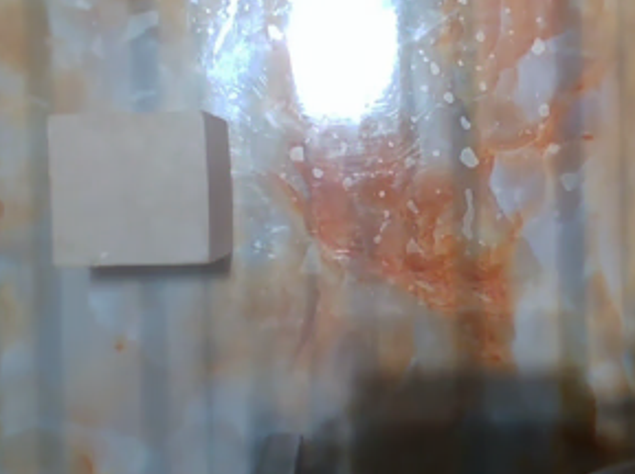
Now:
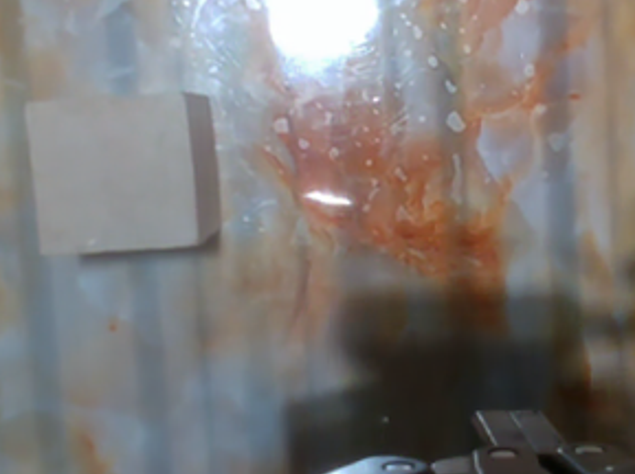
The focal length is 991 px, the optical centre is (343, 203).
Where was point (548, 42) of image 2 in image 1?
[563, 83]
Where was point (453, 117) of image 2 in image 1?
[467, 153]
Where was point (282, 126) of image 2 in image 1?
[297, 154]
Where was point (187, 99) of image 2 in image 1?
[206, 119]
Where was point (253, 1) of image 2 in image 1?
[276, 31]
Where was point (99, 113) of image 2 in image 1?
[119, 128]
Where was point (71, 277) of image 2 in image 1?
[82, 294]
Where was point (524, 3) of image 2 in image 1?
[540, 44]
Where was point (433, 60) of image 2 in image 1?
[450, 96]
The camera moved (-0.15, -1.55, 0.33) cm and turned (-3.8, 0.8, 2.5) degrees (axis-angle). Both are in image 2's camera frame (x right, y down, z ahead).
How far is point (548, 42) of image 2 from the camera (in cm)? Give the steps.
Same point in image 1: (563, 83)
Lens distortion: small
Without the rotation = (563, 83) rotated by (3.8, -0.8, -2.5) degrees = (544, 7)
Shift in y = 7 - 42 = -35 px
Pixels from centre = 7 - 203 = -196 px
Depth = (focal length * move down - pixels from centre * move ahead) / shift = (991 * (-1.55) - (-196) * 0.33) / (-35) = (-1536.05 - (-64.68)) / (-35) = -1471.37 / (-35) = 42.0 cm
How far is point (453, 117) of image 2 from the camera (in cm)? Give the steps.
Same point in image 1: (467, 153)
Lens distortion: small
Without the rotation = (467, 153) rotated by (3.8, -0.8, -2.5) degrees = (450, 82)
Shift in y = 82 - 117 = -35 px
Pixels from centre = 82 - 203 = -121 px
Depth = (focal length * move down - pixels from centre * move ahead) / shift = (991 * (-1.55) - (-121) * 0.33) / (-35) = (-1536.05 - (-39.93)) / (-35) = -1496.12 / (-35) = 42.7 cm
